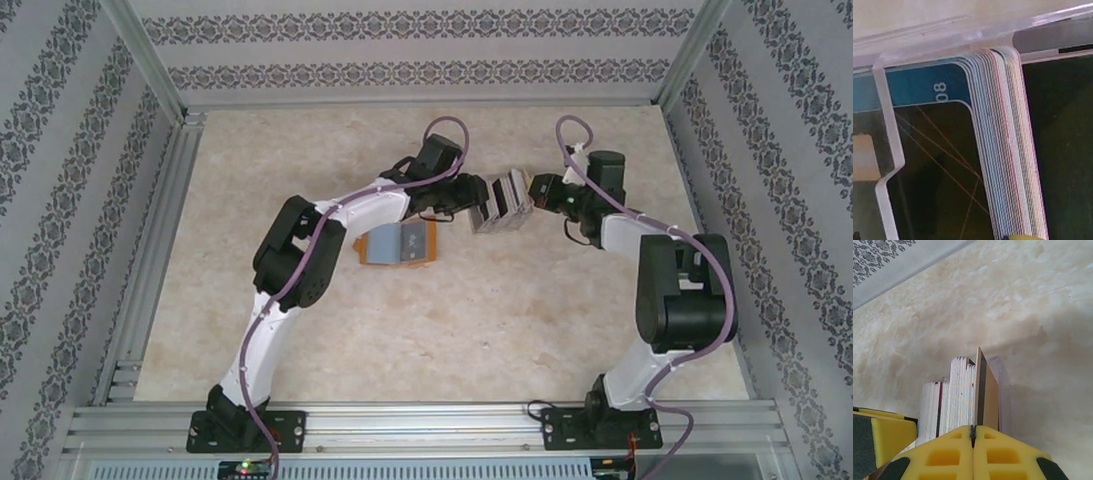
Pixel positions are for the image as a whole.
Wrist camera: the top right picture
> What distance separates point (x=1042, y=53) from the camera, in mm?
115 millimetres
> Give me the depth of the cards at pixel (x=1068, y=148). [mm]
114 millimetres
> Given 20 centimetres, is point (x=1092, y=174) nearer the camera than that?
yes
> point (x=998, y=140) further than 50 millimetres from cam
yes
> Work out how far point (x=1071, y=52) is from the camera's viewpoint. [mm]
110 millimetres
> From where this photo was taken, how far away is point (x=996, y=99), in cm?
9.3 centimetres
